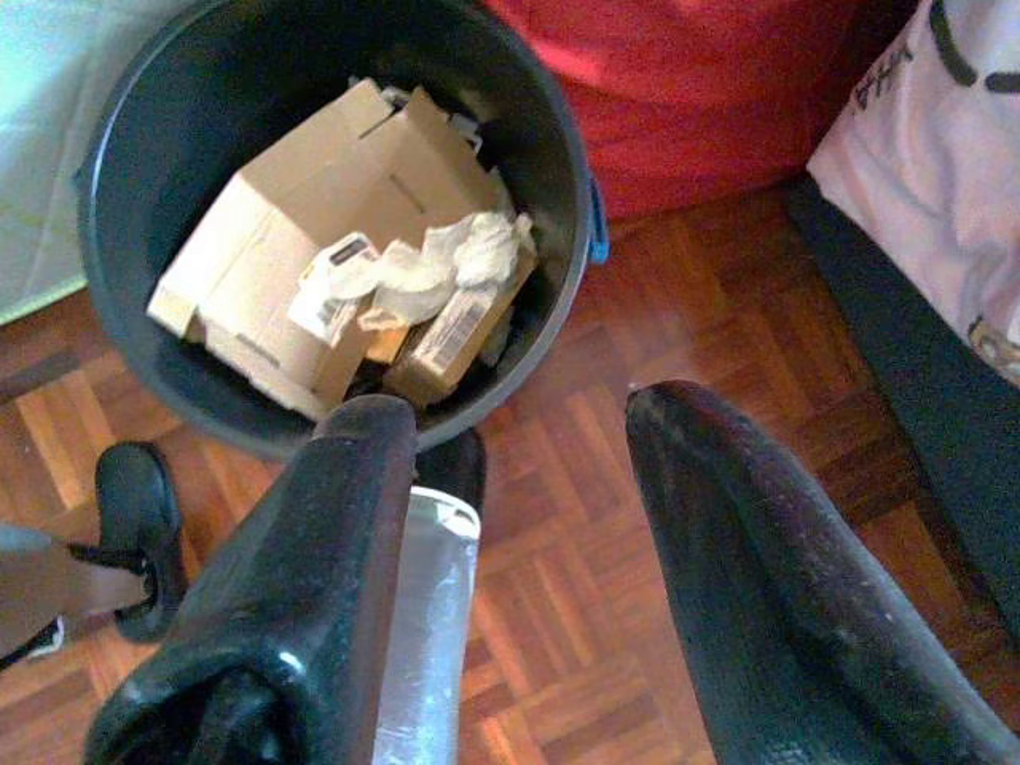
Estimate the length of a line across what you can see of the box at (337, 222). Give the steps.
Physical size ≈ 22.6 cm
Endpoints: (228, 363), (431, 103)
Size in the image = sqrt((431 - 228)^2 + (363 - 103)^2) = 330 px
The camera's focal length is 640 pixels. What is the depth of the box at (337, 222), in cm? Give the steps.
Distance = focal length * physical size / size in the image = 640 * 22.6 / 330 = 43.8 cm
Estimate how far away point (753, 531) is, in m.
0.064
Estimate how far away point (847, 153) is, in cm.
44.5
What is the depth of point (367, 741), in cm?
6.3
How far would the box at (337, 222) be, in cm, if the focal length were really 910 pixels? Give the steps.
Distance = focal length * physical size / size in the image = 910 * 22.6 / 330 = 62.3 cm
